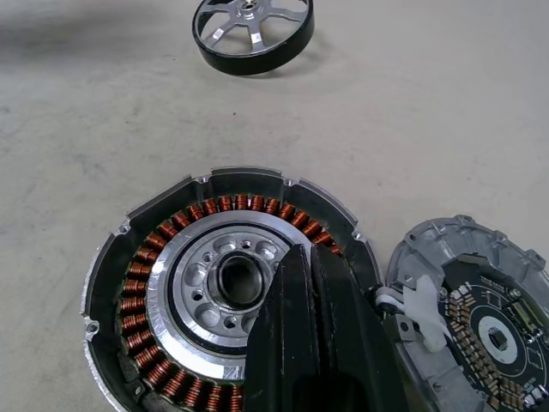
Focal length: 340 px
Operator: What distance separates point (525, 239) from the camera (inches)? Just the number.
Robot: 5.6
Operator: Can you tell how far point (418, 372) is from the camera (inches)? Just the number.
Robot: 3.3
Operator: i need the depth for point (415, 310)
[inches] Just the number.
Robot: 3.6
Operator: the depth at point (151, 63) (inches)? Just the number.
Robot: 8.4
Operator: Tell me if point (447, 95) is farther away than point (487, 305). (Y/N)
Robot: Y
